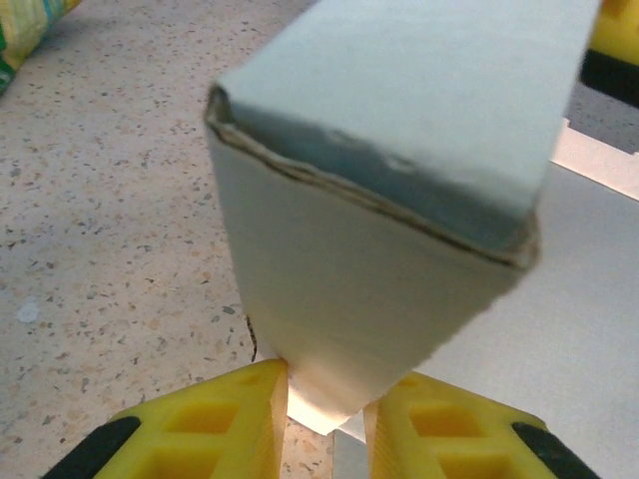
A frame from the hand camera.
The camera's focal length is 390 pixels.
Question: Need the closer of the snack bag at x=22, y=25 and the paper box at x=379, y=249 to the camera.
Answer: the paper box

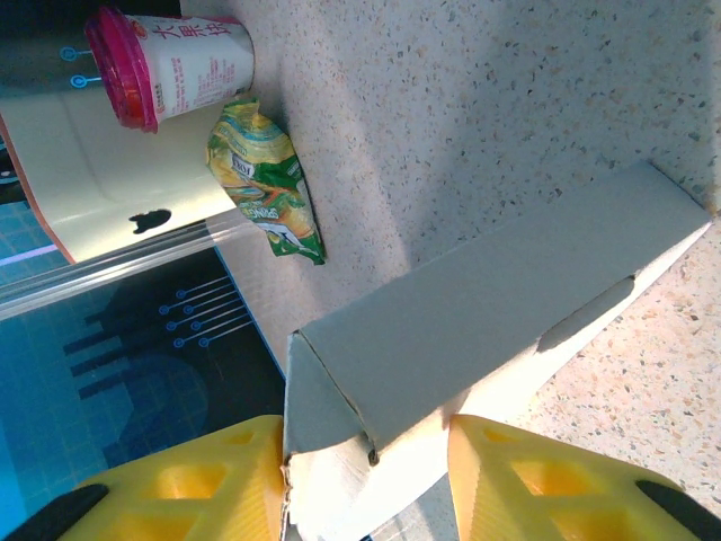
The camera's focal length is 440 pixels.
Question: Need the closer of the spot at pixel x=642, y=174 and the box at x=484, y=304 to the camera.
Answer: the box at x=484, y=304

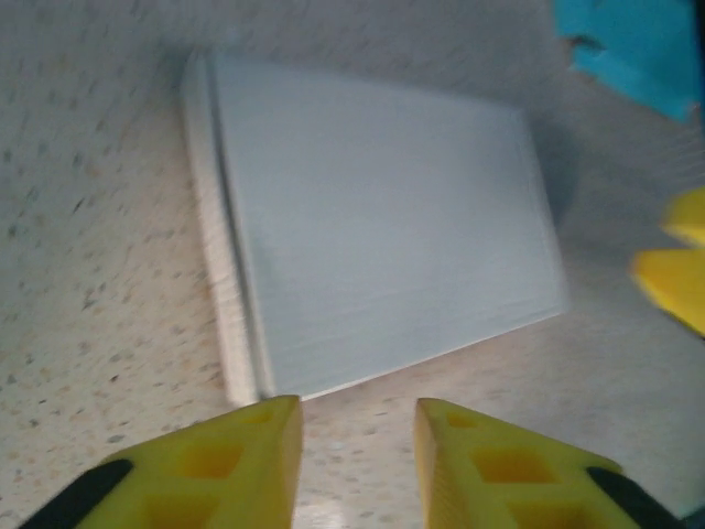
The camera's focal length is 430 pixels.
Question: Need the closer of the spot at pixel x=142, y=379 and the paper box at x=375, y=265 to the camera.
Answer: the spot at pixel x=142, y=379

